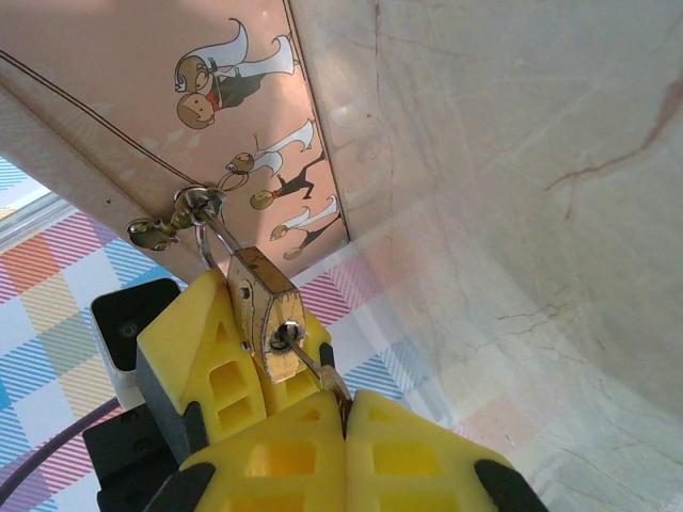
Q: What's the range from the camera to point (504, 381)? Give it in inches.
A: 5.1 inches
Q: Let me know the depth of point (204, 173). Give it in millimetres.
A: 153 millimetres
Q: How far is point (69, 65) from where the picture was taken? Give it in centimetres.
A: 10.3 centimetres
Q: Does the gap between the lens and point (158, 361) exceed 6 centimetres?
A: yes
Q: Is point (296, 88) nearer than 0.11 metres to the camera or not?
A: no
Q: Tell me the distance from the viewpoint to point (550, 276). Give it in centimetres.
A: 7.2 centimetres
